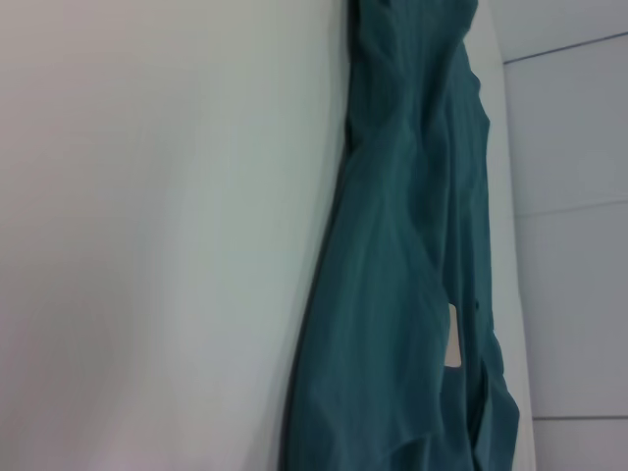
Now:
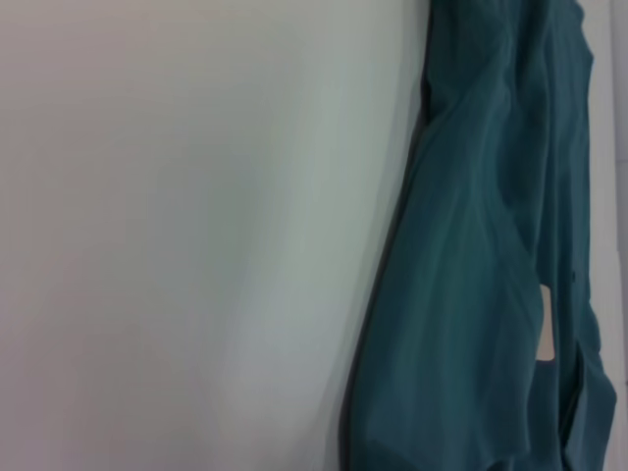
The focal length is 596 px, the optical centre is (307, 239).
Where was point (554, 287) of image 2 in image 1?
[459, 307]
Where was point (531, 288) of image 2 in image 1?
[438, 298]
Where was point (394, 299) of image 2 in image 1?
[328, 287]
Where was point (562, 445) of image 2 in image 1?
[472, 446]
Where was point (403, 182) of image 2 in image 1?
[332, 198]
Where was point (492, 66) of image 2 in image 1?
[399, 111]
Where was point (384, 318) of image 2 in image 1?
[319, 300]
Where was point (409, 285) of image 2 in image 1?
[339, 276]
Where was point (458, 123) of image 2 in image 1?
[375, 153]
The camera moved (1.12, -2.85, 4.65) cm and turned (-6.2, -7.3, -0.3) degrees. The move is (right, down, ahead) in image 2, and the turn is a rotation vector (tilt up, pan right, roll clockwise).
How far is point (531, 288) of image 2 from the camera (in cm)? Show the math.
Match in image 1: (438, 298)
Lens distortion: small
Without the rotation = (438, 298) rotated by (6.2, 7.3, 0.3) degrees = (519, 235)
Parallax in y = 235 - 288 = -53 px
Pixels from centre = 235 - 239 = -4 px
Depth = (focal length * move down - pixels from centre * move ahead) / parallax = (596 * (-2.85) - (-4) * 4.65) / (-53) = (-1698.6 - (-18.6)) / (-53) = -1680 / (-53) = 31.7 cm
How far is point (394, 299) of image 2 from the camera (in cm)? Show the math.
Match in image 1: (328, 287)
Lens distortion: small
Without the rotation = (328, 287) rotated by (6.2, 7.3, 0.3) degrees = (405, 223)
Parallax in y = 223 - 299 = -76 px
Pixels from centre = 223 - 239 = -16 px
Depth = (focal length * move down - pixels from centre * move ahead) / parallax = (596 * (-2.85) - (-16) * 4.65) / (-76) = (-1698.6 - (-74.4)) / (-76) = -1624.2 / (-76) = 21.4 cm
